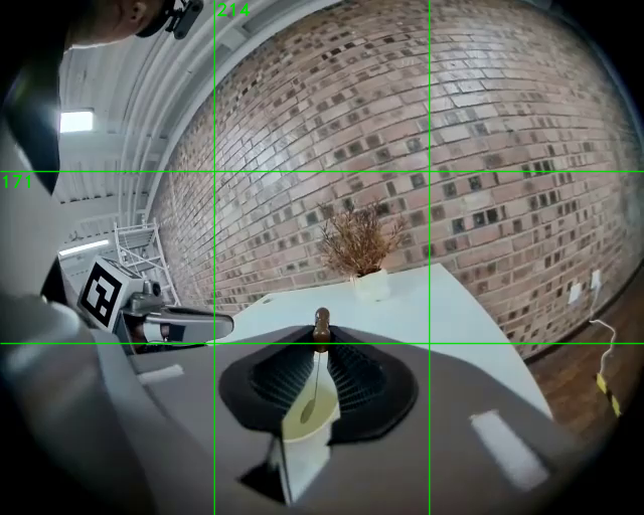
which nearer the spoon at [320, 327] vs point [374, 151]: the spoon at [320, 327]
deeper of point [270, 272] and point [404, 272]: point [270, 272]
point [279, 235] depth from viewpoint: 26.5 in
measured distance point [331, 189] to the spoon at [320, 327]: 20.6 in
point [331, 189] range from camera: 21.2 in
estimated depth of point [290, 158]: 22.3 in
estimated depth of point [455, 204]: 15.3 in
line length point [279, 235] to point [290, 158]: 13.4 in
